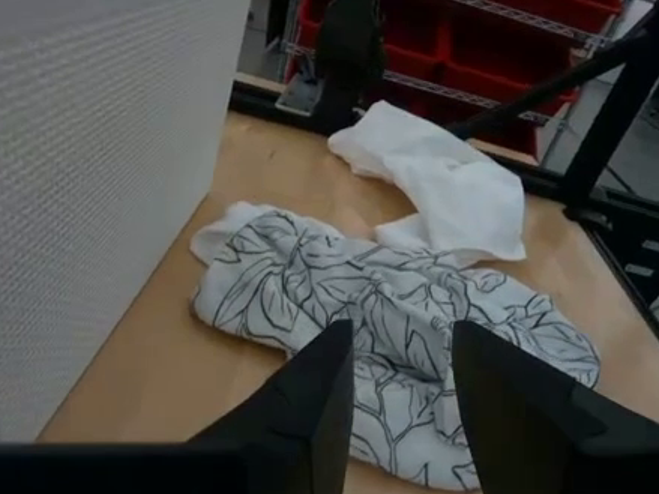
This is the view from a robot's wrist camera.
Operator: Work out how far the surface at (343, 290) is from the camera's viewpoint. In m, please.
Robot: Approx. 0.330 metres.
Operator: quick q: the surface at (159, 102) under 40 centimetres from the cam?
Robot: Yes.
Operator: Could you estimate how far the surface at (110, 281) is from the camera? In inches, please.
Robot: Approx. 10.7 inches.
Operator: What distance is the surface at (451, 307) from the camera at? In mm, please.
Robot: Approx. 320 millimetres.
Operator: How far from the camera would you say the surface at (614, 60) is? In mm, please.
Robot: Approx. 604 millimetres.
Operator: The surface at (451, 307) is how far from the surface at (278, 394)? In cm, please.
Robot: Approx. 26.6 centimetres.
